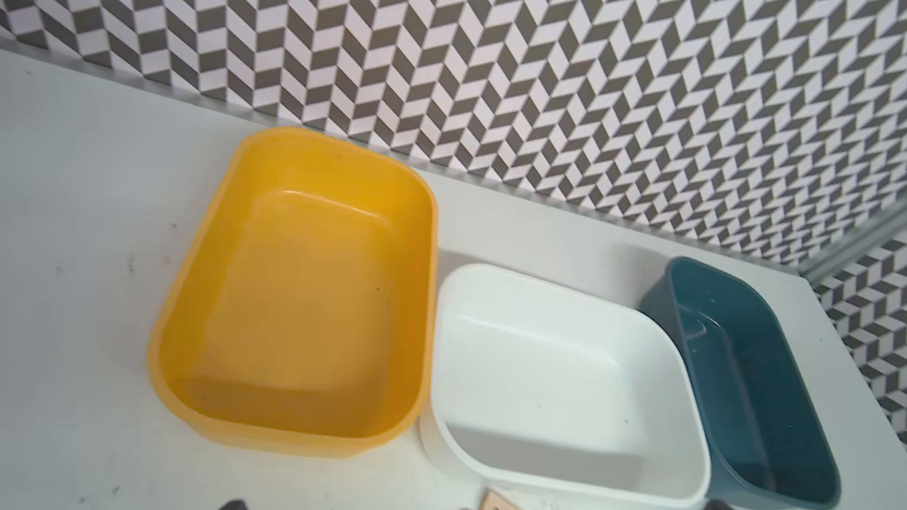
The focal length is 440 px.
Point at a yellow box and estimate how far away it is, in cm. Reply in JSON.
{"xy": [294, 327], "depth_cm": 36.0}
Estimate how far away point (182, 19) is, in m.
0.422
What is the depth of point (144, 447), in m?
0.284
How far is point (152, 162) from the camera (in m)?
0.411
